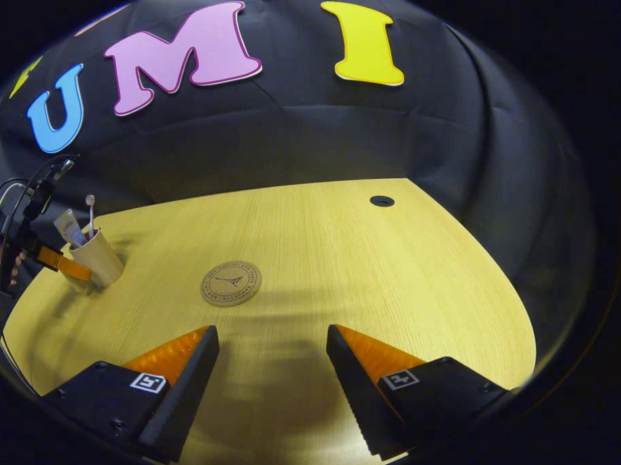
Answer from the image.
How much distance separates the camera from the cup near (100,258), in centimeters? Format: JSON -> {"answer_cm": 24.2}
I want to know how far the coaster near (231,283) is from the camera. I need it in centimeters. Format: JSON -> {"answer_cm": 28.6}
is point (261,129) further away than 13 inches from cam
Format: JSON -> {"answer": true}
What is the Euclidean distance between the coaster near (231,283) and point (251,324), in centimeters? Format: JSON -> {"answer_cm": 8.4}
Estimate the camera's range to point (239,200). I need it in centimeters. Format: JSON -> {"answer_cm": 52.1}
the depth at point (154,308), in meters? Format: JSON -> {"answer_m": 0.237}
